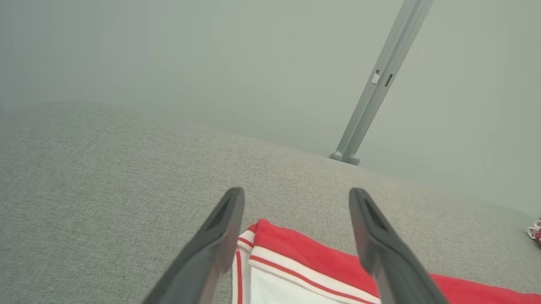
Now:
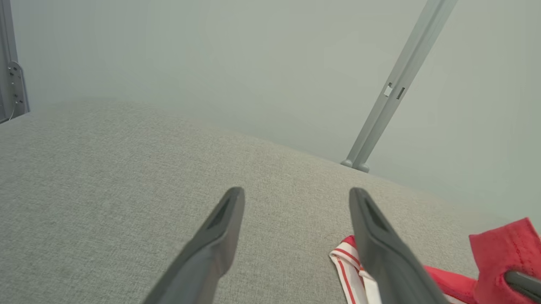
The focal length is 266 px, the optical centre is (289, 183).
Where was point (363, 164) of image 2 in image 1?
[353, 155]
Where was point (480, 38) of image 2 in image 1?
[467, 19]
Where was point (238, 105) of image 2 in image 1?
[221, 100]
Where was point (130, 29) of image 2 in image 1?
[99, 24]
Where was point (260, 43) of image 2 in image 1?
[239, 33]
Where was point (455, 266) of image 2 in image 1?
[452, 263]
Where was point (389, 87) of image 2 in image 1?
[376, 75]
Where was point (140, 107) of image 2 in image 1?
[110, 109]
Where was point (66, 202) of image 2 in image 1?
[22, 224]
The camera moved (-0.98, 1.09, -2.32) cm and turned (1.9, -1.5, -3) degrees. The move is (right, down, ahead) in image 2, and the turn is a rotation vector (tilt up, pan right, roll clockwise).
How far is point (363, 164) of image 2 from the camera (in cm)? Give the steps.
Match in image 1: (353, 155)
Lens distortion: small
Without the rotation = (353, 155) rotated by (-1.9, 1.5, 3) degrees = (361, 167)
Shift in y = 167 - 164 = 3 px, too small to triangulate
Depth ≈ 83.9 cm
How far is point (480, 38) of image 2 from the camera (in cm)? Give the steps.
Match in image 1: (467, 19)
Lens distortion: too large to triangulate
Depth ≈ 63.5 cm
